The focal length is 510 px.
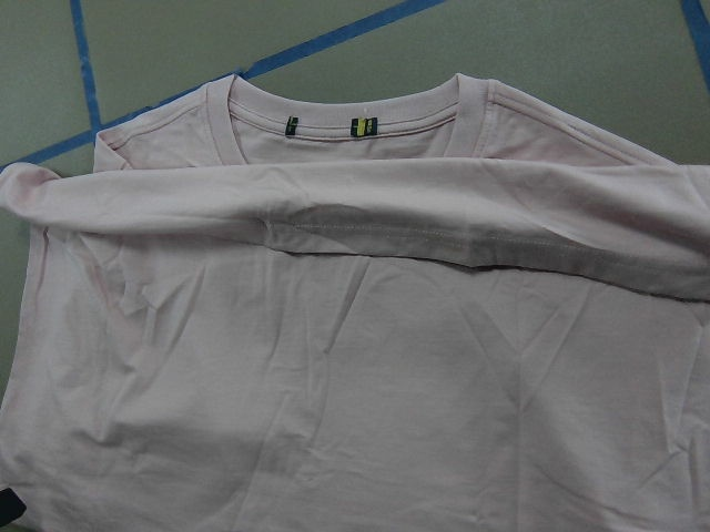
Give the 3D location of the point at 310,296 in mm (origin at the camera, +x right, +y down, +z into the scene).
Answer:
(-30, 21, 329)

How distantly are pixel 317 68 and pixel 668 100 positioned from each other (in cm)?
20.7

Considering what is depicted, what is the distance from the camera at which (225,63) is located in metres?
0.36

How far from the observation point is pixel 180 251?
35.6 cm

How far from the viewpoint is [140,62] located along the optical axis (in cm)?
37.7

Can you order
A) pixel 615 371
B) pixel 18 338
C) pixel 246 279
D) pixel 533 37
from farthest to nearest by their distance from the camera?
pixel 18 338, pixel 246 279, pixel 533 37, pixel 615 371

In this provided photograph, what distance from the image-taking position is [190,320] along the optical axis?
35.1cm

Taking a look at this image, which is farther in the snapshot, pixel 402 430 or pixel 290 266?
pixel 290 266

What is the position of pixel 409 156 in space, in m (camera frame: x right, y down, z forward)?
(0.033, -0.067, 0.317)

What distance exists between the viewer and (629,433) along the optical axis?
0.27 meters

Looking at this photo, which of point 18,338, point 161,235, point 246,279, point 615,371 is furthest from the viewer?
point 18,338

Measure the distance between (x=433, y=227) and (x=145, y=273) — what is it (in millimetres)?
205

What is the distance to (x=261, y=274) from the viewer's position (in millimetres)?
333

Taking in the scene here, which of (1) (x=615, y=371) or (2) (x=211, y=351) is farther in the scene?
(2) (x=211, y=351)

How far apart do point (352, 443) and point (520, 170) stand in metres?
0.19

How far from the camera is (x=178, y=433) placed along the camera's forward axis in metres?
0.35

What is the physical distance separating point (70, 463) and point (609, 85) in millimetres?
430

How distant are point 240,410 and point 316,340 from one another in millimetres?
71

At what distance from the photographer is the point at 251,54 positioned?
350mm

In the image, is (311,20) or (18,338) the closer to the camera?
(311,20)

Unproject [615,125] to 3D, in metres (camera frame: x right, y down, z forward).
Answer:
(0.142, -0.076, 0.281)

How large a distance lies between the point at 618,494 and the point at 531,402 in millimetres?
63

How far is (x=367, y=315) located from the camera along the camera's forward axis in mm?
317
